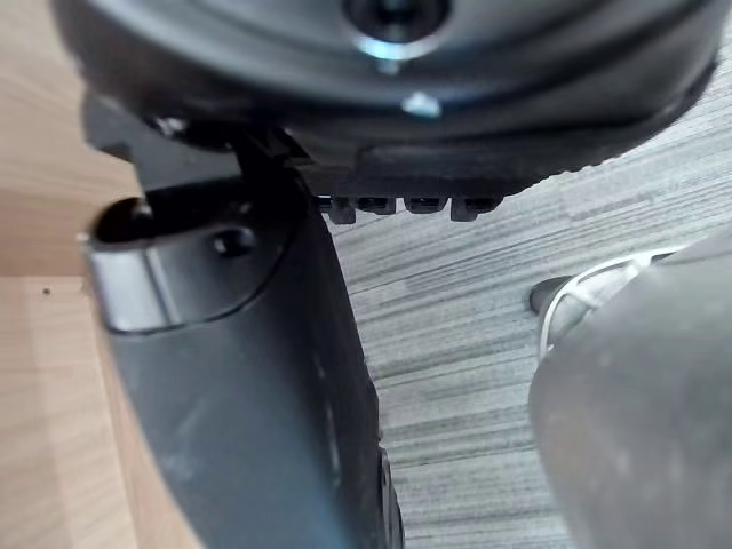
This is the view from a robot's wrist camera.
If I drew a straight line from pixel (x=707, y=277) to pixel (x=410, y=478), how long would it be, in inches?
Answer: 23.3 in
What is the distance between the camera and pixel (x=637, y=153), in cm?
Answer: 47.8 cm
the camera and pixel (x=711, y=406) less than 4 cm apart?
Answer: no
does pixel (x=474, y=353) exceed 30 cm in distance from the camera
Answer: yes
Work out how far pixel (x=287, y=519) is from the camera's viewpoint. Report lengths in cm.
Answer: 5.1 cm
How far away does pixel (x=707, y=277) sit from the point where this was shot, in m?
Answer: 0.099 m
